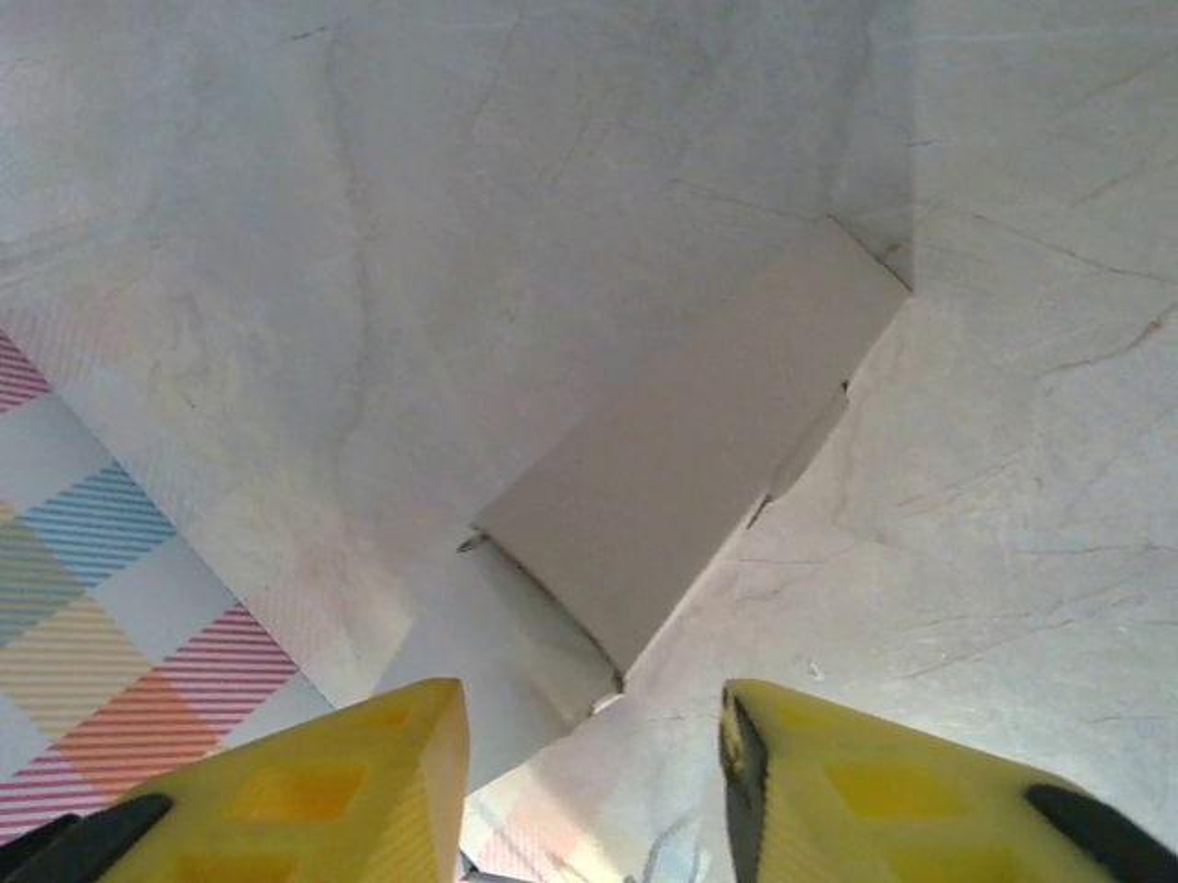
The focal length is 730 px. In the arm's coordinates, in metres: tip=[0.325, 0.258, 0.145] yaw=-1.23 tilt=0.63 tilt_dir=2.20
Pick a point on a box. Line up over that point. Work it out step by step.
Box: pixel (689, 468)
Spot straight below the gripper: (592, 715)
Error right in the image ≈ -0.007 m, after correcting for the viewing angle (in raw pixels, the point is right of the landing spot)
Error up in the image ≈ 0.014 m
Image right, in the arm's axes = (cos(yaw), sin(yaw)) = (cos(-1.23), sin(-1.23)) = (0.334, -0.942)
Image up, in the arm's axes = (-sin(yaw), cos(yaw)) = (0.942, 0.334)
Move = error right × image right + error up × image up = -0.007 × (0.334, -0.942) + 0.014 × (0.942, 0.334) = (0.011, 0.011) m
New position = tip + move = (0.325, 0.258) + (0.011, 0.011) = (0.336, 0.269) m
Distance to move = √(0.011² + 0.011²) = 0.016 m
Lined up to begin with (within 0.02 m)? 0.016 < 0.02, so yes
